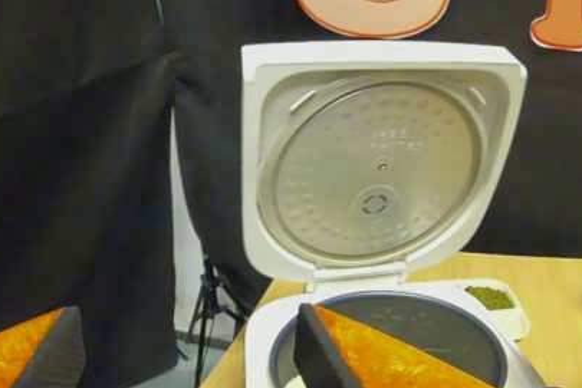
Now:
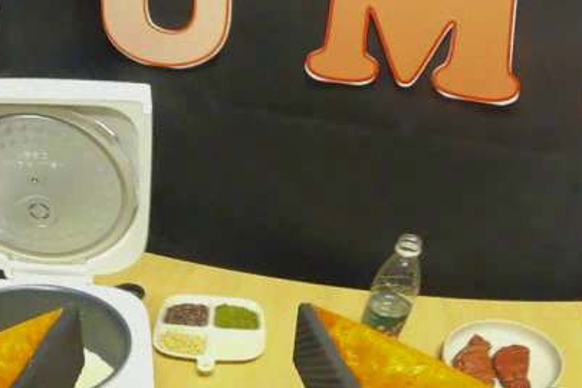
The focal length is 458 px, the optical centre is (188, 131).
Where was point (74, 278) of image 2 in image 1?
[389, 278]
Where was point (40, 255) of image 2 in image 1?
[353, 257]
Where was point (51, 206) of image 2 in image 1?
[390, 196]
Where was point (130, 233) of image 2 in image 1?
[463, 219]
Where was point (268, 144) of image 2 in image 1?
hidden
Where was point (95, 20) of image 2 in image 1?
out of view
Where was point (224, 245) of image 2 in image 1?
hidden
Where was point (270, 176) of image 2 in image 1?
hidden
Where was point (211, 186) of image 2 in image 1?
hidden
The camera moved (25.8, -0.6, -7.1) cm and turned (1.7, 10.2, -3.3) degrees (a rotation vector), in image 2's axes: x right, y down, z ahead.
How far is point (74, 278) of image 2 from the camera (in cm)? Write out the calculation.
Same point in image 1: (389, 278)
Lens distortion: too large to triangulate
Depth ≈ 50.8 cm
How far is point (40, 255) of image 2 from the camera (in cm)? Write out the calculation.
Same point in image 1: (353, 257)
Lens distortion: too large to triangulate
Depth ≈ 50.3 cm
